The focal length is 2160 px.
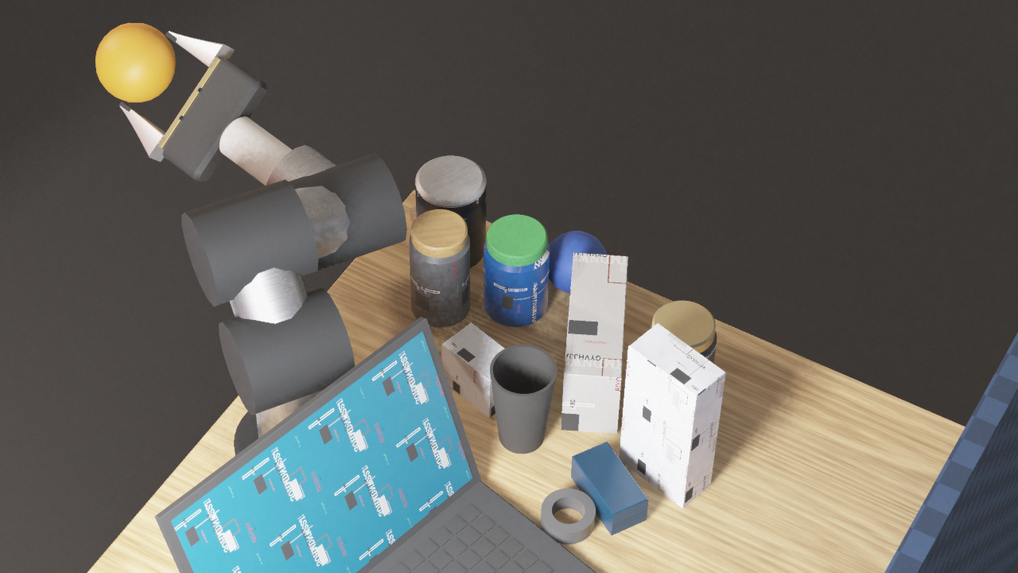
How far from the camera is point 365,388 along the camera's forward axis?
1974 mm

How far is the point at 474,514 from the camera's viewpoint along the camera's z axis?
6.821ft

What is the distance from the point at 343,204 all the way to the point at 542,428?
0.296m

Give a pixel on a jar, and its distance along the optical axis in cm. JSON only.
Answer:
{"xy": [516, 270], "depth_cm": 218.5}

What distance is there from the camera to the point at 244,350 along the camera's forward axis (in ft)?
6.429

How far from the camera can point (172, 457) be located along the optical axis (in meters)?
3.099

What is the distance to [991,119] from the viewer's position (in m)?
3.586

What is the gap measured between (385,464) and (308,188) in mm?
276

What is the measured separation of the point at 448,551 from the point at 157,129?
0.525 meters

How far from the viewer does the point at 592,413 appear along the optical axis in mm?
2141

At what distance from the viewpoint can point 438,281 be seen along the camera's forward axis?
219.2 centimetres

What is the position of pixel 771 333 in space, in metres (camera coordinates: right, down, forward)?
(0.397, 0.072, 3.268)

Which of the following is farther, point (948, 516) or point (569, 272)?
point (569, 272)

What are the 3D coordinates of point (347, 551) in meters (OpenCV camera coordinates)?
(-0.150, 0.246, 2.010)

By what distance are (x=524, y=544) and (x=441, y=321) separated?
0.290 meters

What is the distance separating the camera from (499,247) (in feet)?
7.156

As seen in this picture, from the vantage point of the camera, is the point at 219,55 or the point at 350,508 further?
the point at 219,55

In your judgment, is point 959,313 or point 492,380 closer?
point 492,380
